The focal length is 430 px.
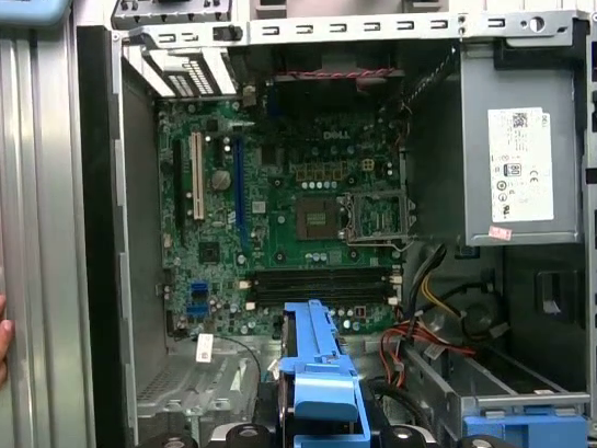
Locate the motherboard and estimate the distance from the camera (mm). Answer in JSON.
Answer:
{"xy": [287, 211], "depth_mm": 439}

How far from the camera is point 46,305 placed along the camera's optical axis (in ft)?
1.49

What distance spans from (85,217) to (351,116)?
27.0 centimetres

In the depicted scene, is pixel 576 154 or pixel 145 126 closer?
pixel 576 154

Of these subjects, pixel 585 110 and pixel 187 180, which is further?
pixel 187 180

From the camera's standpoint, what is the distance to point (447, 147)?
1.083 feet

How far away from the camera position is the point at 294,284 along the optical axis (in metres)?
0.43

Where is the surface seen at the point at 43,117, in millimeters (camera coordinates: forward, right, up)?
(452, -270, 113)

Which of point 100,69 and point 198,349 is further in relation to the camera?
point 198,349

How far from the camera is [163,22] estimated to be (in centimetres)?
32.4

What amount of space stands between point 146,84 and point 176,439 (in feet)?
1.19

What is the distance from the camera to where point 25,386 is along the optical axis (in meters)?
0.45

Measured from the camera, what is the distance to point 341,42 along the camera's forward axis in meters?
0.28

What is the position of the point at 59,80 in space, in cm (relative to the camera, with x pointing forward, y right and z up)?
(45.2, -25.2, 15.1)

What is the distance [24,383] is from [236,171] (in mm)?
326

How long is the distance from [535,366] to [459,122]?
23.8cm

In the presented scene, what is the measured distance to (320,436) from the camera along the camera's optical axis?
0.12 m

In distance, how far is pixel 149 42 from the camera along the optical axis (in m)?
0.29

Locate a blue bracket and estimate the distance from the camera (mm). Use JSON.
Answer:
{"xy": [528, 431], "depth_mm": 288}
